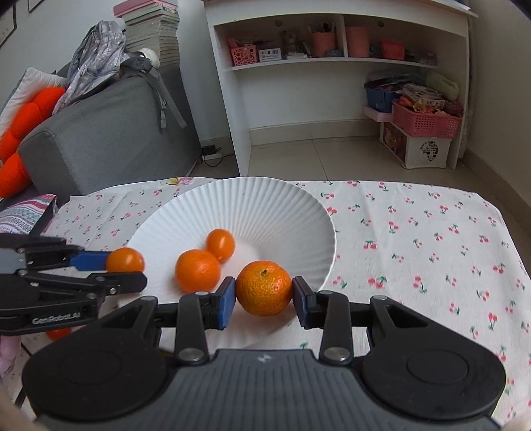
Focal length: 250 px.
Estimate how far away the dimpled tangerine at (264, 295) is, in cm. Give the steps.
True size ≈ 3.2 cm
Endpoints: (264, 260), (264, 317)
Size in pixels = 317 - 260 = 57 px
Distance = focal length * true size / size in pixels = 250 * 3.2 / 57 = 14.0 cm
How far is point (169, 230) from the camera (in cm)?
26.6
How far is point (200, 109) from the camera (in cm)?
110.0
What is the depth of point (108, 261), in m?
0.182
